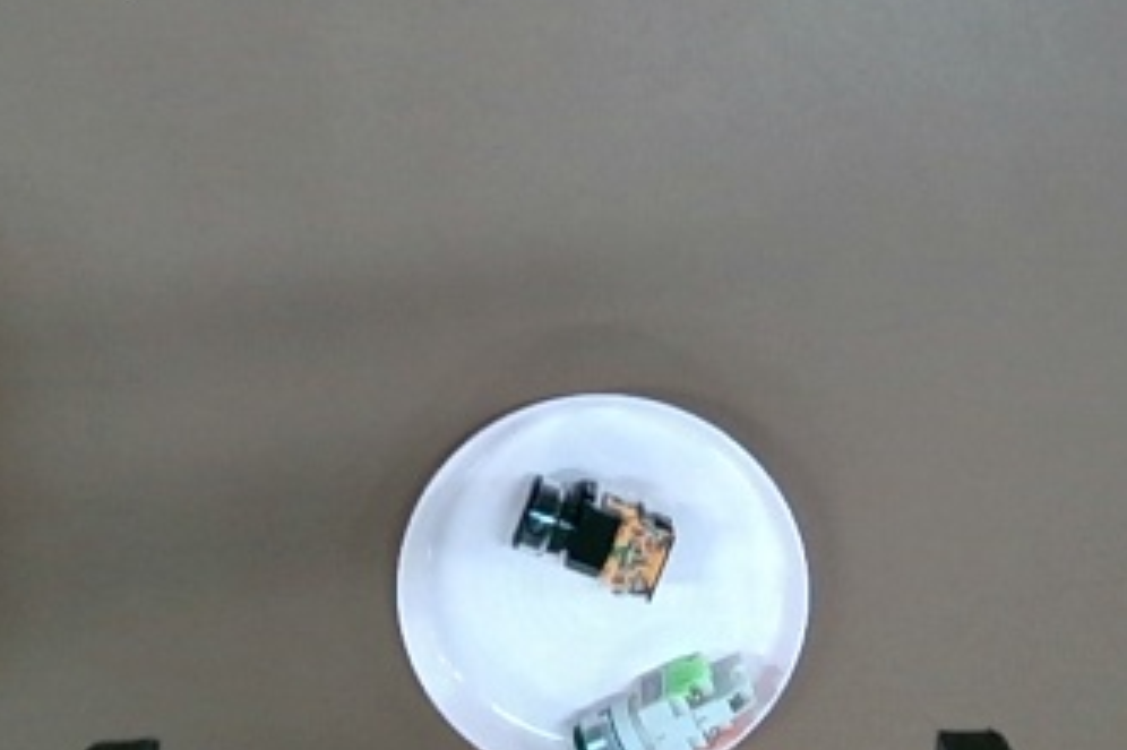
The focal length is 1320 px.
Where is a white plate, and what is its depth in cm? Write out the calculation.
Position in the image: (517, 643)
Edge pixels: (398, 592), (806, 592)
Apparent size = 806 - 398 = 408 px
Actual size ~ 18.4 cm
Depth = focal length * actual size / apparent size = 1320 * 18.4 / 408 = 59.5 cm
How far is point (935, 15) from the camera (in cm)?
57.0
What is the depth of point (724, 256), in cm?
58.5
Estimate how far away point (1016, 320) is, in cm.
58.6
